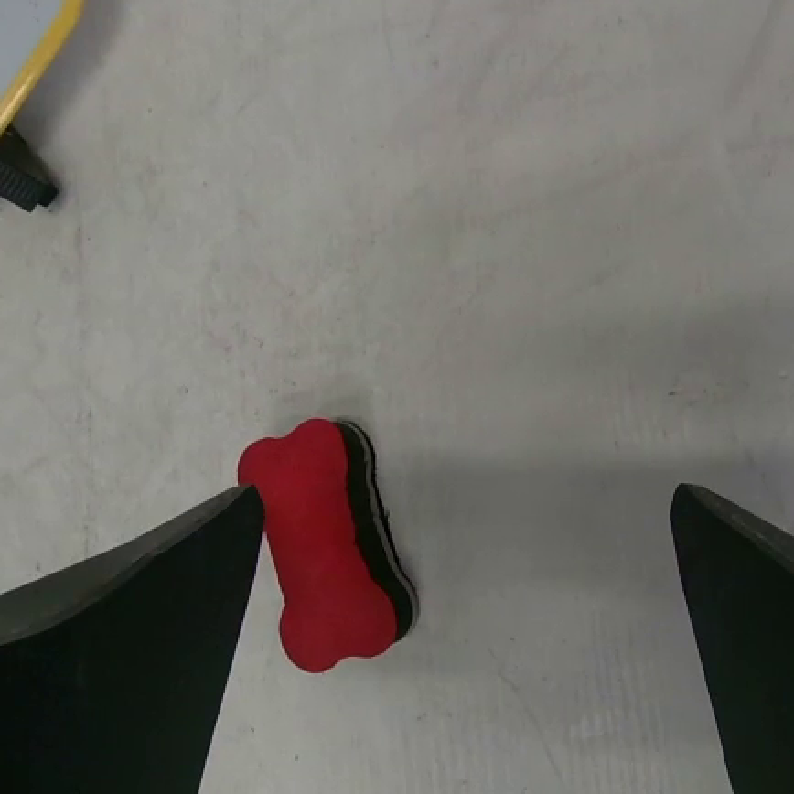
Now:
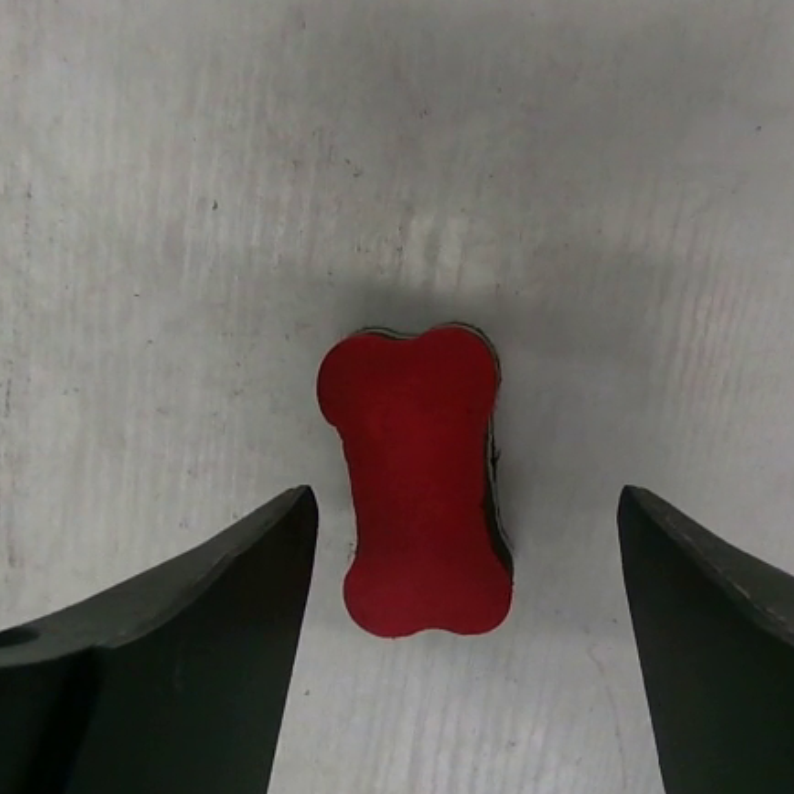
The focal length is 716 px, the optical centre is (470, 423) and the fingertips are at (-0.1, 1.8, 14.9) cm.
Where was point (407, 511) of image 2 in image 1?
[308, 561]
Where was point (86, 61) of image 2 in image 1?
[114, 328]
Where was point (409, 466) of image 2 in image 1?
[302, 525]
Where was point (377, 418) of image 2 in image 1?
[275, 494]
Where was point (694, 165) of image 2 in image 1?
[461, 269]
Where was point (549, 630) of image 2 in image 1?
[461, 657]
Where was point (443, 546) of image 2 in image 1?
[338, 583]
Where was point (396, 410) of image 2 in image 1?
[285, 485]
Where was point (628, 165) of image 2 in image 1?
[419, 283]
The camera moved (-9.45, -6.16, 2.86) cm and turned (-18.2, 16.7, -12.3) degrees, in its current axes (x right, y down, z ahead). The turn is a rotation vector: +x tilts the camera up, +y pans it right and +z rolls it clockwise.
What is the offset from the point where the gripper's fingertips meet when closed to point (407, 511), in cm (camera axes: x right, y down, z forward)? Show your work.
Match in image 1: (308, 561)
Lens distortion: small
Corrected for the turn = (308, 561) rotated by (18.2, -16.7, 12.3) degrees = (62, 267)
Shift in x = 62 - 407 = -345 px
Pixels from centre = 62 - 470 = -408 px
Depth = (focal length * move right - pixels from centre * move ahead) / shift = (716 * (-9.45) - (-408) * 2.86) / (-345) = (-6766.2 - (-1166.88)) / (-345) = -5599.32 / (-345) = 16.2 cm
Right of the camera = (x - centre x) * depth / focal length = (407 - 470) * 16.2 / 716 = -1.4 cm
Down from the camera = (y - centre y) * depth / focal length = (511 - 423) * 16.2 / 716 = 2.0 cm
From the fingertips = (right, down, depth) - fingertips = (-1.4, 2.0, 16.2) - (-0.1, 1.8, 14.9) = (-1.3, 0.2, 1.3) cm
Is that point where the fingertips would close? maybe
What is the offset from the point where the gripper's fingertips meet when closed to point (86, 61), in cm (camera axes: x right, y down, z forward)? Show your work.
Match in image 1: (114, 328)
Lens distortion: small
Corrected for the turn = (114, 328) rotated by (18.2, -16.7, 12.3) degrees = (-208, -116)
Shift in x = -208 - 86 = -294 px
Pixels from centre = -208 - 470 = -678 px
Depth = (focal length * move right - pixels from centre * move ahead) / shift = (716 * (-9.45) - (-678) * 2.86) / (-294) = (-6766.2 - (-1939.08)) / (-294) = -4827.12 / (-294) = 16.4 cm
Right of the camera ~ -8.9 cm
Down from the camera ~ -8.4 cm
From the fingertips = (right, down, depth) - fingertips = (-8.9, -8.4, 16.4) - (-0.1, 1.8, 14.9) = (-8.8, -10.2, 1.5) cm
Is that point where the fingertips would close? no
